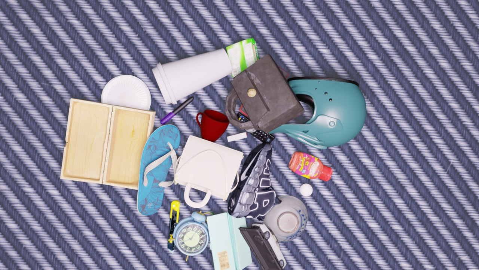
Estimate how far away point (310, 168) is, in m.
1.07
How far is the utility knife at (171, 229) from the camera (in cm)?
110.2
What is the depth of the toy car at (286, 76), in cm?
107.9
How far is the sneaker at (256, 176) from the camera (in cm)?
106.2
